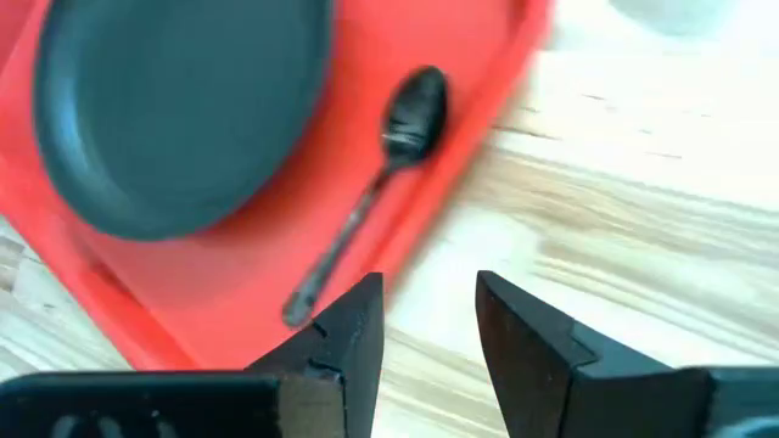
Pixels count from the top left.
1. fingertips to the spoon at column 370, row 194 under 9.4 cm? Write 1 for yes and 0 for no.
0
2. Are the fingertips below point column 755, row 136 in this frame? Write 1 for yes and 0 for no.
1.
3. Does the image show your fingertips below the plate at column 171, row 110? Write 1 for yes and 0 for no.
1.
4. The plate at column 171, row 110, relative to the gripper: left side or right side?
Left.
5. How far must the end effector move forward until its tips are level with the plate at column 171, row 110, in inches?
7.7 in.
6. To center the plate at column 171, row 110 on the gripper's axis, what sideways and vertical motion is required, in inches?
Left by 6.9 in; up by 1.1 in.
